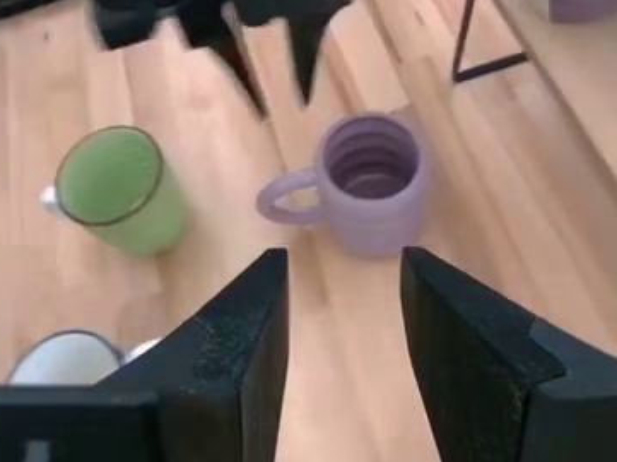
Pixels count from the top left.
- Tap the green mug near <115, 192> on its right side, camera view. Does the green mug near <115, 192> end up closer or farther, relative to the handle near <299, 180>?
- Farther.
- Which way do you tap the green mug near <115, 192>, left or right in this view, to close the gap between it and the lilac mug near <368, 171>?
- Right.
